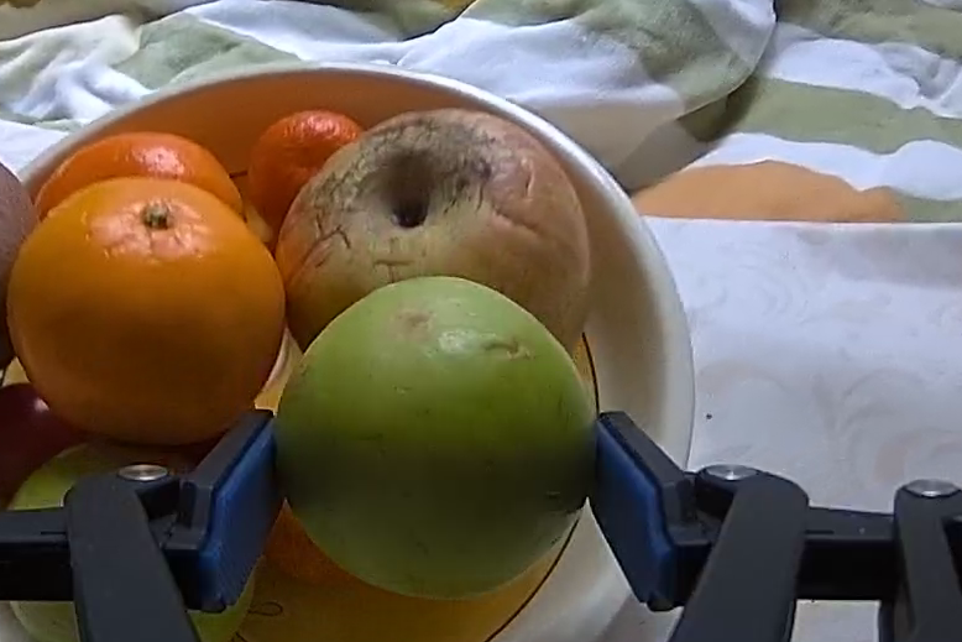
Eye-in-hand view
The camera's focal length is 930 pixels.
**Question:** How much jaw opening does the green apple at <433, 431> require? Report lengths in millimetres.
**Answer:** Around 45 mm.

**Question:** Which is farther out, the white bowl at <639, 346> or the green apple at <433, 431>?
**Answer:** The white bowl.

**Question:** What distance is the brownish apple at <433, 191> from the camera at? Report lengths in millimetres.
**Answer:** Around 193 mm.

